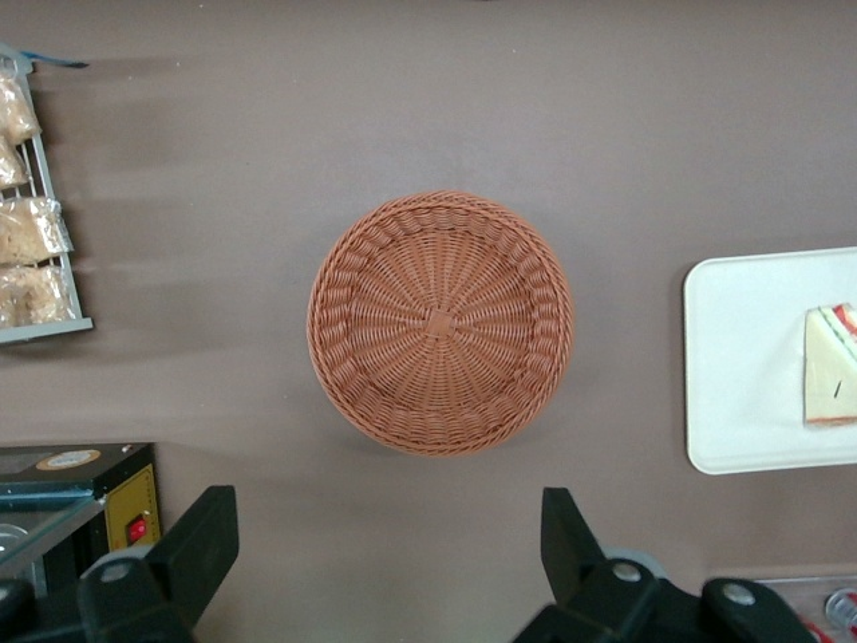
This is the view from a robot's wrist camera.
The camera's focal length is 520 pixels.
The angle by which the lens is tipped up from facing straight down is 6 degrees.
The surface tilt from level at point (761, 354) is 0 degrees.
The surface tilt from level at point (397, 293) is 0 degrees.
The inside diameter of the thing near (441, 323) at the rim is 10.8 inches.
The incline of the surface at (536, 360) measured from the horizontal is 54 degrees.
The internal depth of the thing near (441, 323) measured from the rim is 1.8 inches.
